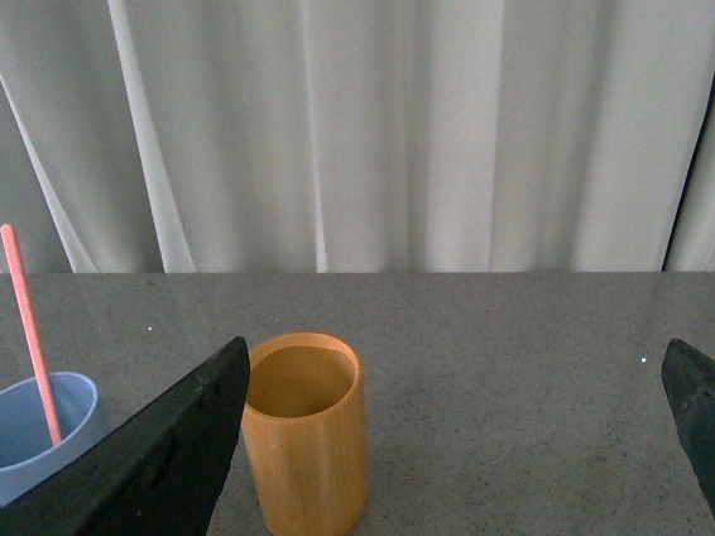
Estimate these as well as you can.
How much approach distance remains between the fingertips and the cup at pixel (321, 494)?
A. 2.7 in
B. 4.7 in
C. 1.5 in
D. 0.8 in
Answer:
B
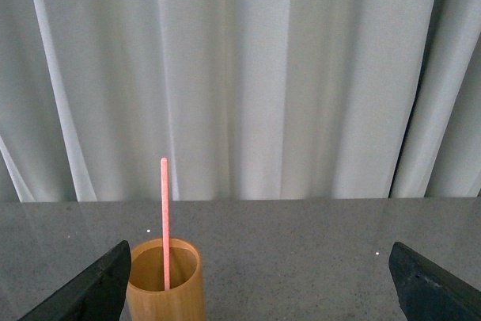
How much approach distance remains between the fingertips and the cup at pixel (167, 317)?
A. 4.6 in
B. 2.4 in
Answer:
A
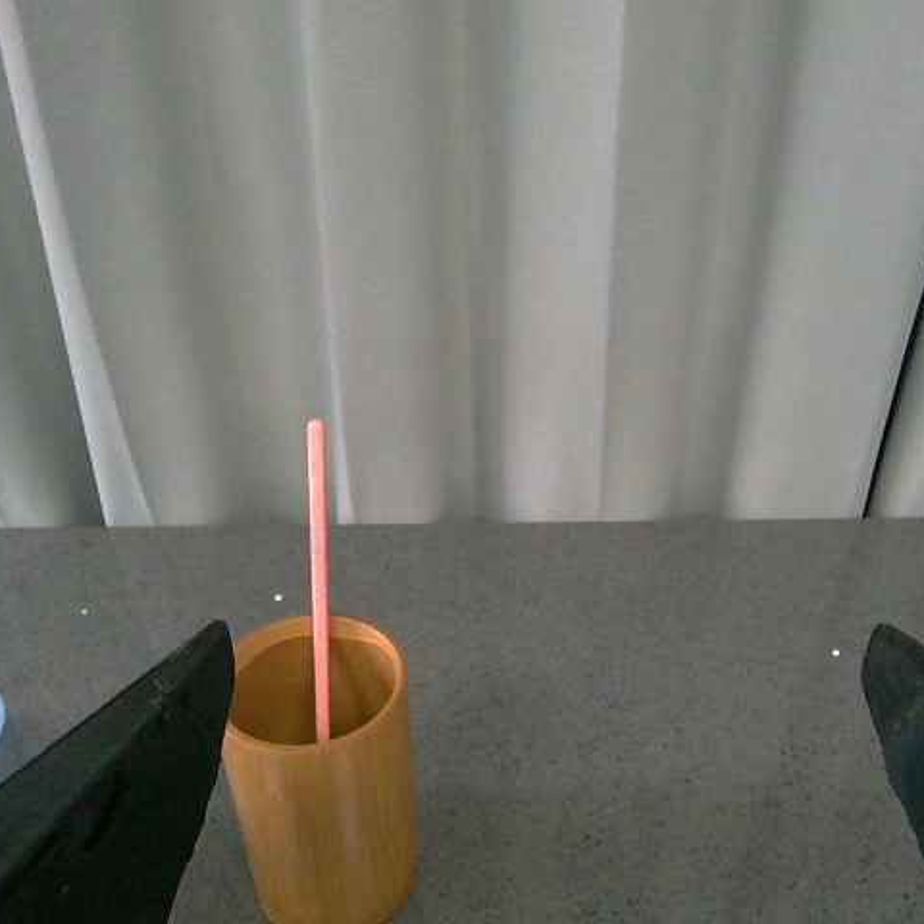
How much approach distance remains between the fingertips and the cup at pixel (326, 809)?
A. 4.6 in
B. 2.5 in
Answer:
A
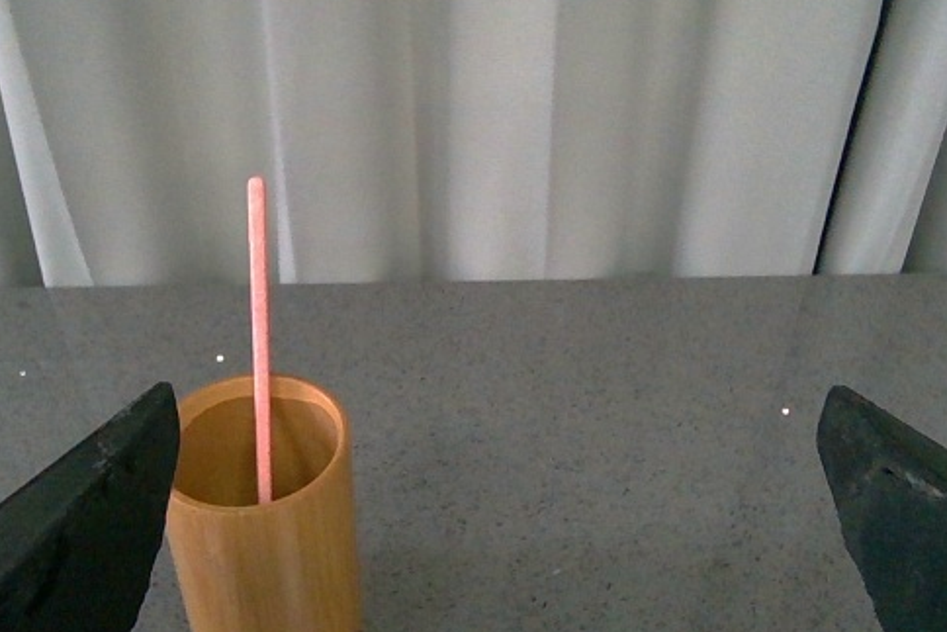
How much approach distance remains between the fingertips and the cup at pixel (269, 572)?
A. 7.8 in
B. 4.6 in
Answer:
B
